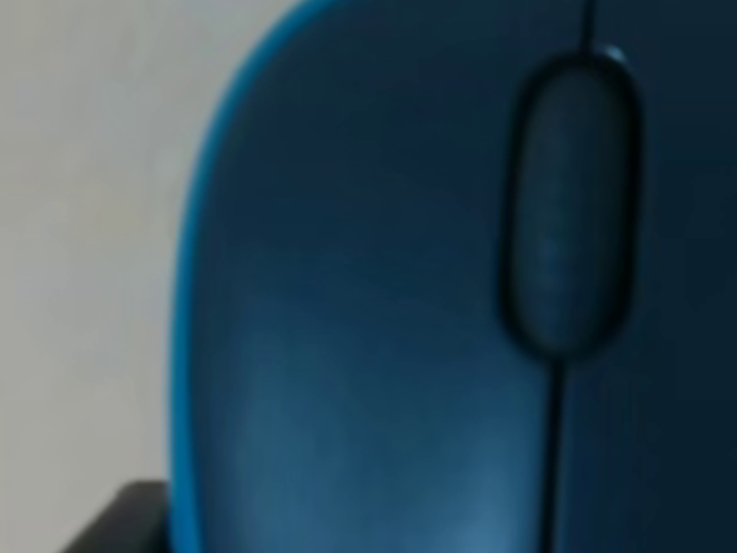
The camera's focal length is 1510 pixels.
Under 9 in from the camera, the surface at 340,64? Yes.
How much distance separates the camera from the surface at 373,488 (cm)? 10.1 cm or so.
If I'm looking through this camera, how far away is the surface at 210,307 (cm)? Its depth is about 10.7 cm.
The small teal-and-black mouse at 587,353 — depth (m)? About 0.100 m.
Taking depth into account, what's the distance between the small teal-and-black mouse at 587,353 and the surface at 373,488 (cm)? About 1.7 cm.
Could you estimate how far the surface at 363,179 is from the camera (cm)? Roughly 10.6 cm.
